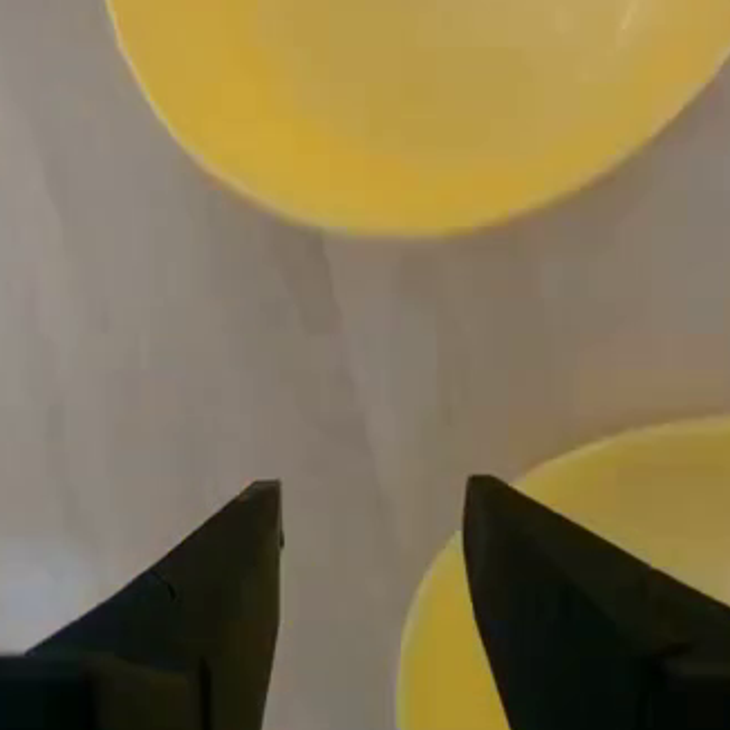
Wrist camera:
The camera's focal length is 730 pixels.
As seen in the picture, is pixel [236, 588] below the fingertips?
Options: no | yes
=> yes
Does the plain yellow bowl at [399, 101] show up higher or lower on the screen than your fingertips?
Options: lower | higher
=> higher
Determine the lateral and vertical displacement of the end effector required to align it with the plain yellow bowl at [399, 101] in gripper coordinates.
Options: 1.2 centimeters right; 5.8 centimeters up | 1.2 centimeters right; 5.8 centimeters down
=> 1.2 centimeters right; 5.8 centimeters up
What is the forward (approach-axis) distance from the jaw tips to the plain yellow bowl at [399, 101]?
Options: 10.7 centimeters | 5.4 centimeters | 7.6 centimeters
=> 7.6 centimeters
